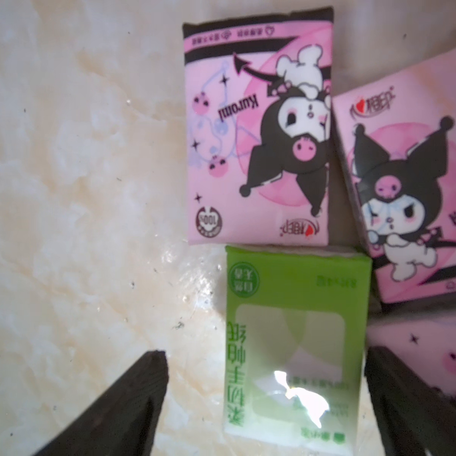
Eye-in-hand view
I need to point straight at the pink tissue pack at (439,160). How much left/right, how much up/down (centimetres)?
=> right: 5.4 and up: 6.9
Quick one: fingertip distance to the green pack at (297,296) (centimetres)?
=> 3.0
Along the gripper's pointing direction, how far is the fingertip plane from the pink tissue pack at (439,160) (centimetres)?
=> 1.7
